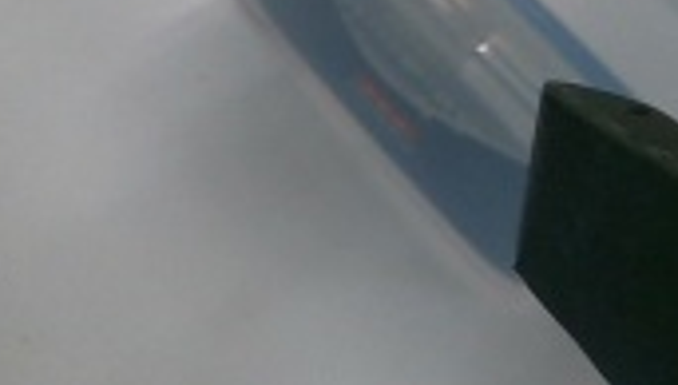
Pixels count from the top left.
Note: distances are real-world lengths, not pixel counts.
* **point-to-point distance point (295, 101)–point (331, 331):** 5.8 centimetres.
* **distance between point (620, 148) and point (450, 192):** 10.4 centimetres.
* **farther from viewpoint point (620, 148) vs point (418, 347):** Point (418, 347).
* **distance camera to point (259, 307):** 18.5 centimetres.
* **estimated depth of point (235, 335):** 18.0 centimetres.
